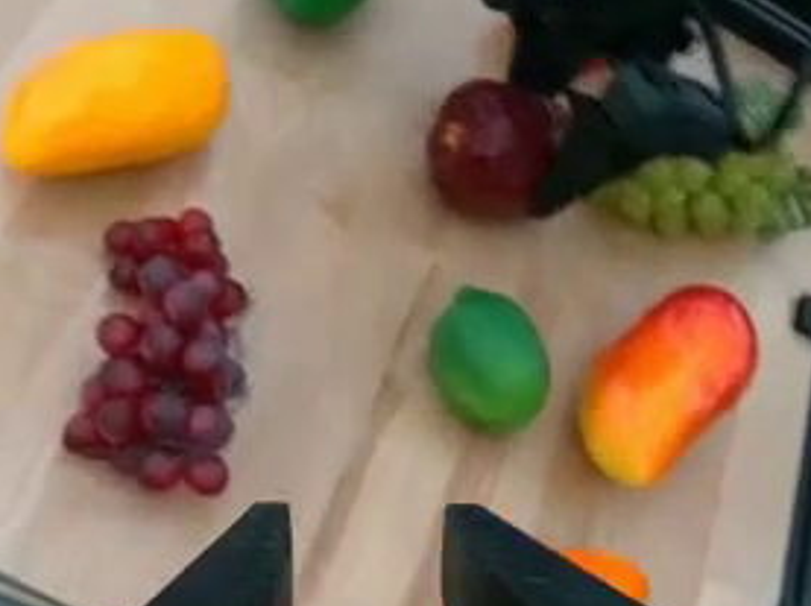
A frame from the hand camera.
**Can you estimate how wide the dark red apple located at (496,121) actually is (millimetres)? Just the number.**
61

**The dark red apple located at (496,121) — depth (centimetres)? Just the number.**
46.5

